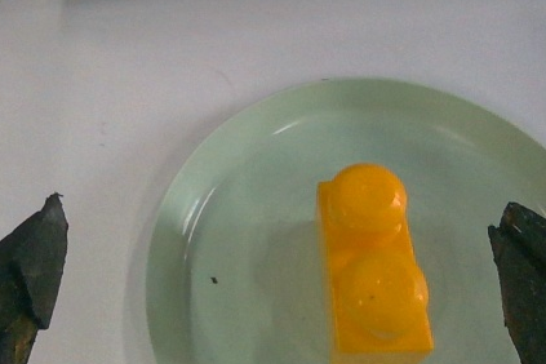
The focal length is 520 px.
The yellow block sits on which side of the fingers, left or right? Tell me briefly. Right.
What 3D move, in the hand's own frame, puts the fingertips on the plate? In inches, please. Roughly is fine. Answer in a sentence. It needs 0 inches to the left, 4 inches down and 2 inches forward.
After going 3 inches forward, am I still short of the yellow block? nope
